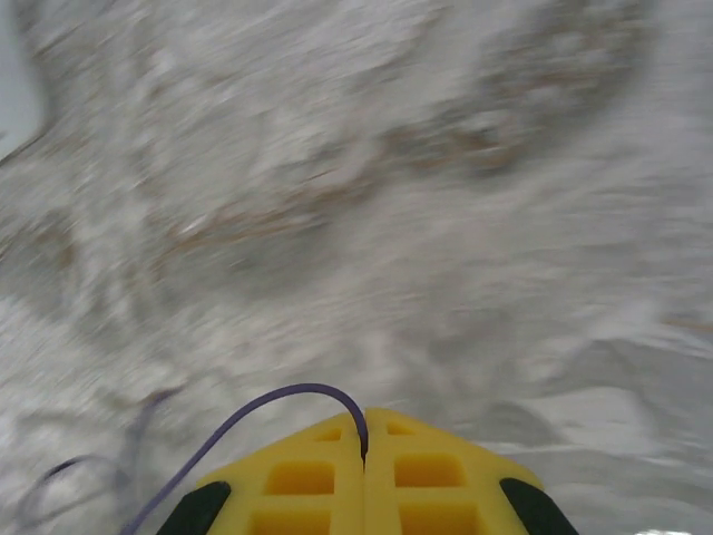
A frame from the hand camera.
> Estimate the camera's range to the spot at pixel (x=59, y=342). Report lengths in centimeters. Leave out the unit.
18.3
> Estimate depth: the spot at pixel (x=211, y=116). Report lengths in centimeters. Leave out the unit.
18.4
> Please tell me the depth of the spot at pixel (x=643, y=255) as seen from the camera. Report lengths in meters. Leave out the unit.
0.136
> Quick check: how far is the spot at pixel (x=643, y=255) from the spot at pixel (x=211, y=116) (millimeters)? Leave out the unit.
171
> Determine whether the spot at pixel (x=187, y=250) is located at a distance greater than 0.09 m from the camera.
yes
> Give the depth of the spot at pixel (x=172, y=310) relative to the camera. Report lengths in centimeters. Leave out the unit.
17.3
